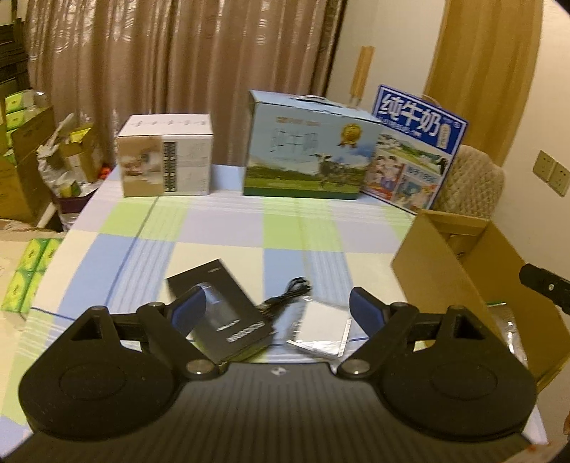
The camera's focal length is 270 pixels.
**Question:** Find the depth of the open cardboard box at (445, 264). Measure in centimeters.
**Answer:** 31.7 centimeters

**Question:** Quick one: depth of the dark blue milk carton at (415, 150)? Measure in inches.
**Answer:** 21.8 inches

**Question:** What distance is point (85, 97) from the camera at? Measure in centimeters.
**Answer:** 108.2 centimeters

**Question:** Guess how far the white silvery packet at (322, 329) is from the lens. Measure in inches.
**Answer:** 11.8 inches

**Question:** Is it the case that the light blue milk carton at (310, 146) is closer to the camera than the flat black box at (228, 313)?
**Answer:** No

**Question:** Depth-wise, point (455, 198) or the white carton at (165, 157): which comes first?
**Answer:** The white carton at (165, 157)

